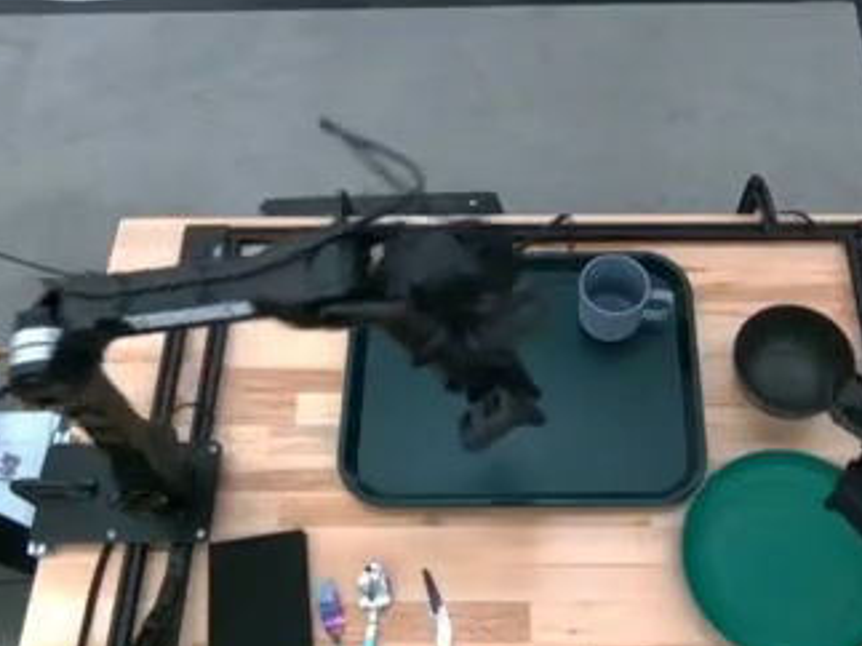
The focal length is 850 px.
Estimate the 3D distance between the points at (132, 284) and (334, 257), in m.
0.154
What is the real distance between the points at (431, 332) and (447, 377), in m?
0.063
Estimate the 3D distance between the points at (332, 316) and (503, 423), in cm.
15.9
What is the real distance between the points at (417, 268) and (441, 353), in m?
0.092
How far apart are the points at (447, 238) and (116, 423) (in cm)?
39.4
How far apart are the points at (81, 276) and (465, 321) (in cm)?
29.4
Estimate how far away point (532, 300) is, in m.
0.712
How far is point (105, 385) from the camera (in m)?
0.766
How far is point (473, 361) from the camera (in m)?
0.729
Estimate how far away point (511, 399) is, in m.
0.697
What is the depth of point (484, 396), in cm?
70.4
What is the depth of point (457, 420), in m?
0.711
